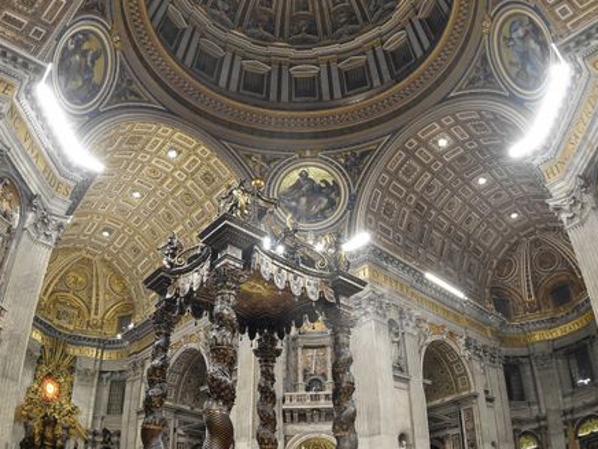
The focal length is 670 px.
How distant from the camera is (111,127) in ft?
67.1

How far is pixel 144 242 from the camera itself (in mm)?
25493

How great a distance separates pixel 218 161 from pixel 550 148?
10.7 m

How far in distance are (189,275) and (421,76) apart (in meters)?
12.3

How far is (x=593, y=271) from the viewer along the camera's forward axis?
1646cm

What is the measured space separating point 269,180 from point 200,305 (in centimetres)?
1039

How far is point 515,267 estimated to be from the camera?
27247 mm

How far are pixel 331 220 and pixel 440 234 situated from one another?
472 cm

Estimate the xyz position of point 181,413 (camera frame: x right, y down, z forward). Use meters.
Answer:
(-4.21, 6.80, 24.05)

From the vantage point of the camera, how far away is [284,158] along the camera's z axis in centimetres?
2387

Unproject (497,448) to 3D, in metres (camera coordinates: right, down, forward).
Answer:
(6.76, 7.62, 22.71)

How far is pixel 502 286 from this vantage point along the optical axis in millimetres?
27444

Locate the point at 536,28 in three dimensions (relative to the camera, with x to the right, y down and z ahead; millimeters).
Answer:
(6217, -5115, 17746)

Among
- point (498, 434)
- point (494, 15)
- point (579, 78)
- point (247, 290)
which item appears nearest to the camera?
point (247, 290)

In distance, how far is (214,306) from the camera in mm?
12471

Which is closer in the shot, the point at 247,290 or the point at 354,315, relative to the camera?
the point at 247,290

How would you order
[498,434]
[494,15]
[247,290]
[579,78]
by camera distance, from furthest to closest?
[498,434]
[494,15]
[579,78]
[247,290]

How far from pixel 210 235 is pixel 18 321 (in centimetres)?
656

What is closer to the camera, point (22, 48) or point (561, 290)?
point (22, 48)

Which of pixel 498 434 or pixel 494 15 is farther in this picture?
pixel 498 434

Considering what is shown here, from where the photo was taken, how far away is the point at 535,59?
1838 centimetres

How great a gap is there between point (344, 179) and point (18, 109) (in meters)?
11.1

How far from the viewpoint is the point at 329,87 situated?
24175 millimetres
